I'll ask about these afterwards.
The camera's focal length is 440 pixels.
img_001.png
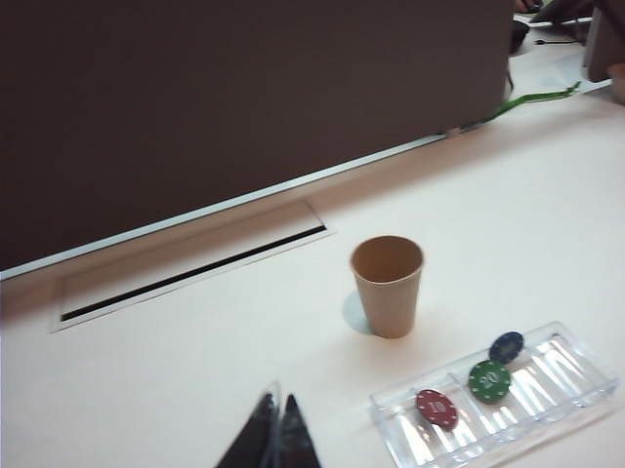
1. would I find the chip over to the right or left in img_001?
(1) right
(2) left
1
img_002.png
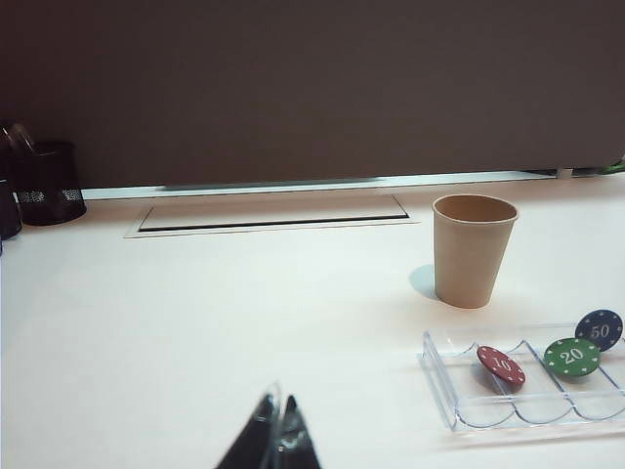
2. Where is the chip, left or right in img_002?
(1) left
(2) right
2
